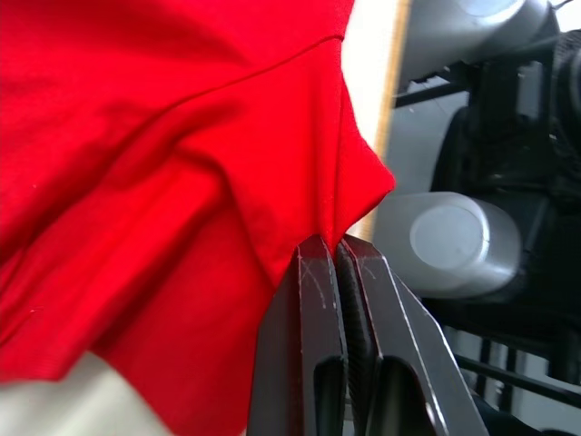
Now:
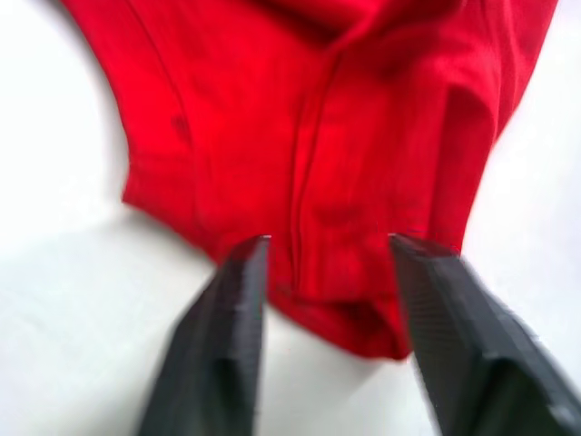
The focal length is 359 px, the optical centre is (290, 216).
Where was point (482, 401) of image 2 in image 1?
on the gripper
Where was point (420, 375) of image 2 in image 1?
on the gripper
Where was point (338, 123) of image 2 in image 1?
out of view
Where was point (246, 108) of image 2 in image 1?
out of view
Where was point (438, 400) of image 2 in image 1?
on the gripper
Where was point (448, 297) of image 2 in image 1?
on the gripper
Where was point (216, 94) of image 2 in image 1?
out of view
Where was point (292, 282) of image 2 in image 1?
out of view
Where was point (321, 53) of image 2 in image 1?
out of view
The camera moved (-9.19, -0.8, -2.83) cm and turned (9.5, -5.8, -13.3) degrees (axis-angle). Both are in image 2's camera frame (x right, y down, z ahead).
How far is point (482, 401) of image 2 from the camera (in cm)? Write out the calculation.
In image 1: it moves with the camera, so can't triangulate
Estimated depth ≈ 6.0 cm
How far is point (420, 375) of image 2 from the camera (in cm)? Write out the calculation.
In image 1: it moves with the camera, so can't triangulate
Estimated depth ≈ 7.6 cm
